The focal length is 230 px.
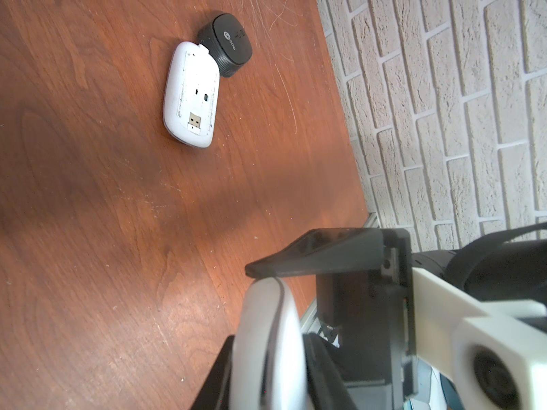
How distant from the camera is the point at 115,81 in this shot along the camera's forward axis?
219 millimetres

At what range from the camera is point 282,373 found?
6.7 centimetres

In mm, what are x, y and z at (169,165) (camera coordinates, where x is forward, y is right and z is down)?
(247, -112, -39)

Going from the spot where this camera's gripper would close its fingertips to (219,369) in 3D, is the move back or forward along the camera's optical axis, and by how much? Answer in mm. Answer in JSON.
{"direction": "back", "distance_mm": 23}

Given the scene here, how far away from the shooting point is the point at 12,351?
151 mm

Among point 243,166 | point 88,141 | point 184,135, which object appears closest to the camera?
point 88,141

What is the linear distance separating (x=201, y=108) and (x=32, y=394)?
26.0cm

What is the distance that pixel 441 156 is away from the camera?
0.57 meters

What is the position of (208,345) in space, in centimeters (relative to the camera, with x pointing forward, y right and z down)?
(25.4, -7.4, 14.9)

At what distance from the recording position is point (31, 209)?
0.17 m

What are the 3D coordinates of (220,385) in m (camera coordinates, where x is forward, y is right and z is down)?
(0.064, -0.015, 0.048)

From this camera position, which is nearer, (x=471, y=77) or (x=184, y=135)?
(x=184, y=135)

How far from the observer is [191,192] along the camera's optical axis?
264 mm

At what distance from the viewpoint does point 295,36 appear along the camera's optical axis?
0.48m

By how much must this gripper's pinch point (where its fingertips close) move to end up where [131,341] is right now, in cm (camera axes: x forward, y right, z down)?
(10.8, -12.7, 6.2)

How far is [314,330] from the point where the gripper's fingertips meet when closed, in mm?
334

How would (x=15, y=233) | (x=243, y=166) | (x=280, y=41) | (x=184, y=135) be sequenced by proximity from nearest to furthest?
(x=15, y=233), (x=184, y=135), (x=243, y=166), (x=280, y=41)

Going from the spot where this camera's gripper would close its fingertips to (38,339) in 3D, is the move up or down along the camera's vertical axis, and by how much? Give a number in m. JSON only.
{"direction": "down", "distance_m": 0.037}

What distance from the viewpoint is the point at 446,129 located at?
0.55 metres

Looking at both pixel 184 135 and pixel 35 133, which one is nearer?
pixel 35 133

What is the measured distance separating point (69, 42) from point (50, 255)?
166mm

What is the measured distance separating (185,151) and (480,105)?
610mm

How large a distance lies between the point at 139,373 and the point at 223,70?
324 millimetres

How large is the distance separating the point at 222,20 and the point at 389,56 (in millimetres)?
446

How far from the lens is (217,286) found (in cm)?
27.3

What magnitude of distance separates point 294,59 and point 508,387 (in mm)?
510

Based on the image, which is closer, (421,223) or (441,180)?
(441,180)
